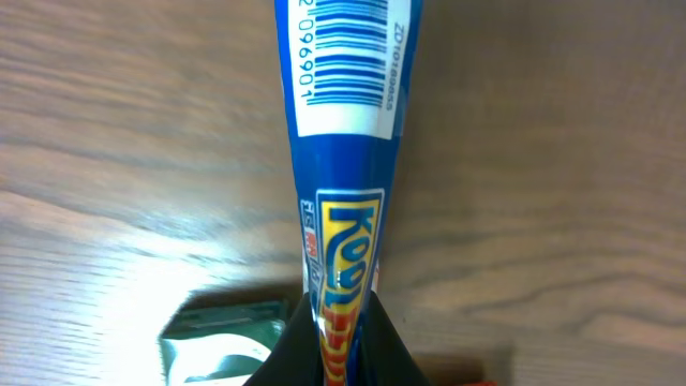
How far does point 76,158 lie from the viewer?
0.588 feet

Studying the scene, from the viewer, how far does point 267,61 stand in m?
0.178

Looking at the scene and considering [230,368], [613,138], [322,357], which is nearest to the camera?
[322,357]

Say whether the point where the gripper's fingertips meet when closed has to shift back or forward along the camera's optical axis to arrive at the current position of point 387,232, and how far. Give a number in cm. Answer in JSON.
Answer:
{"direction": "forward", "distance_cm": 9.9}

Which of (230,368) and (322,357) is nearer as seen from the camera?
(322,357)

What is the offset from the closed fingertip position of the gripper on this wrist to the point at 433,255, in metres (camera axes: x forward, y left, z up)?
(0.102, -0.053, -0.002)

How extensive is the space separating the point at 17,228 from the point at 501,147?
0.863 feet

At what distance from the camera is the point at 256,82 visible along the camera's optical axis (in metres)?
0.179

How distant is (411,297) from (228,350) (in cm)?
10.1

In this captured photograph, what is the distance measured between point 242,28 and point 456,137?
0.410 ft

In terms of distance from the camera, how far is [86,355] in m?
0.194

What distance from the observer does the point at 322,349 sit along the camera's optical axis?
67 millimetres

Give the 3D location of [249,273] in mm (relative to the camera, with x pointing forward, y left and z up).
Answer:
(193, 50, -46)

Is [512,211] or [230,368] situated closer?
[230,368]

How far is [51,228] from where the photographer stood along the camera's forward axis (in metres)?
0.183

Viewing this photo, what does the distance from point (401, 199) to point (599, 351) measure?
6.20 inches

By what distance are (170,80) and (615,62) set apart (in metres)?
0.237

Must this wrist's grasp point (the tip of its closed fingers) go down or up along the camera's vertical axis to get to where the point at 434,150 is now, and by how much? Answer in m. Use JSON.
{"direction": "up", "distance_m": 0.057}

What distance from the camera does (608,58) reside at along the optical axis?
0.187 m

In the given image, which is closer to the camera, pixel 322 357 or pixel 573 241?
pixel 322 357

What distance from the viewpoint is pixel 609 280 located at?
0.673 ft

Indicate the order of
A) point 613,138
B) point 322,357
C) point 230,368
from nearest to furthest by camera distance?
point 322,357 < point 230,368 < point 613,138

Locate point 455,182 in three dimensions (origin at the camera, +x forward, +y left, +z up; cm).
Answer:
(19.2, -6.4, 0.5)

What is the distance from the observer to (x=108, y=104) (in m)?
0.177

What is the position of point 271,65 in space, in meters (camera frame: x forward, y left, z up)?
(0.178, 0.035, 0.065)

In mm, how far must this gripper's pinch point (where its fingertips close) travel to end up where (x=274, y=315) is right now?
93

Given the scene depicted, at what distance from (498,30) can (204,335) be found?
21.7 centimetres
